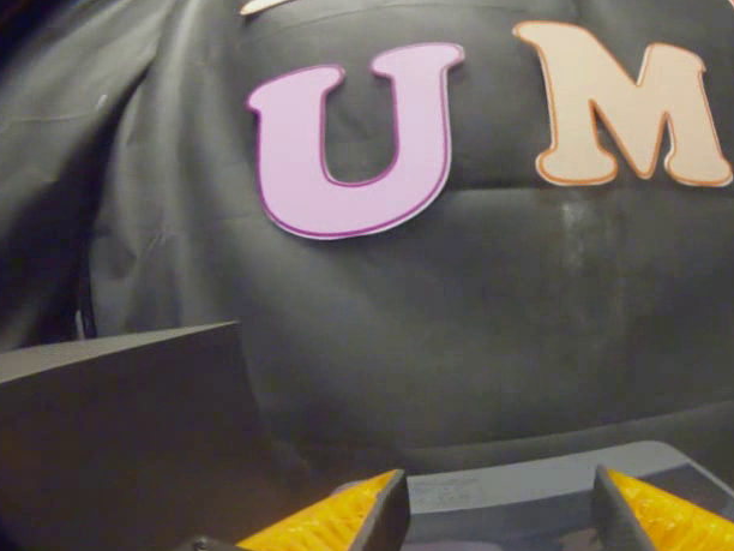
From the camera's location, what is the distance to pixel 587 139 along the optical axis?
0.096 metres

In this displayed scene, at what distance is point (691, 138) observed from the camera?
0.089 meters

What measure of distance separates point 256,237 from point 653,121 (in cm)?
12.9

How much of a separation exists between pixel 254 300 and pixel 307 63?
3.57 inches

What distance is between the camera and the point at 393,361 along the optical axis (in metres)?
0.111

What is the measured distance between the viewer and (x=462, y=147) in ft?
0.339

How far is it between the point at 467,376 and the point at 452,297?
0.089 feet

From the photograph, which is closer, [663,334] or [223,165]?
[663,334]

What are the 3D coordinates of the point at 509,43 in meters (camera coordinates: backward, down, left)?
(-0.103, -0.089, -0.036)

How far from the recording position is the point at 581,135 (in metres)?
0.097

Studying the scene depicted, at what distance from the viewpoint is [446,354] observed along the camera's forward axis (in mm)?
108

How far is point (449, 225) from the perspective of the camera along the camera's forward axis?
0.345 feet

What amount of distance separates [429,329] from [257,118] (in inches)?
3.84

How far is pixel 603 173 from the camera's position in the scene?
0.312ft

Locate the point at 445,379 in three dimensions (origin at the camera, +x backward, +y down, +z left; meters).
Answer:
(-0.109, 0.035, -0.022)

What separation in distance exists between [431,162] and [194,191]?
0.079 m

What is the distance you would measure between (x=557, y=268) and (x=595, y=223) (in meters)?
0.019

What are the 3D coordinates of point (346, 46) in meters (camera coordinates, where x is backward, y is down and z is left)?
(-0.115, -0.089, 0.016)

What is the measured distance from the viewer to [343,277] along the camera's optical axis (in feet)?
0.366
